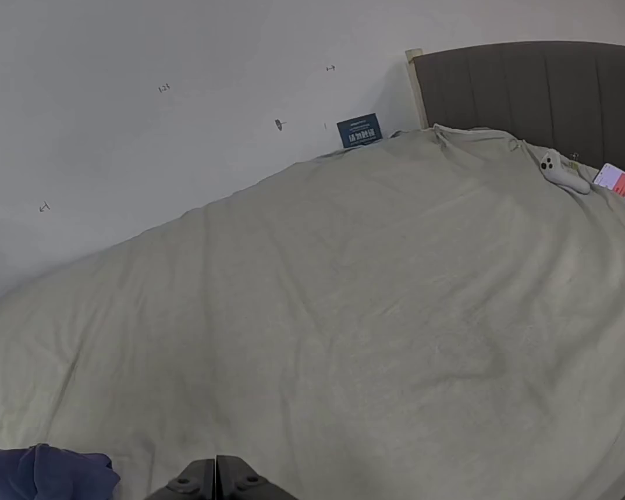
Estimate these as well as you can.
**farther from camera: pixel (55, 431) or pixel (140, 59)? Answer in a sentence.**
I think pixel (140, 59).

**farther from camera: pixel (75, 459) or pixel (27, 407)? Answer in a sentence.**
I think pixel (27, 407).

**farther from camera: pixel (191, 60) or pixel (155, 362)? Answer in a sentence.**
I think pixel (191, 60).

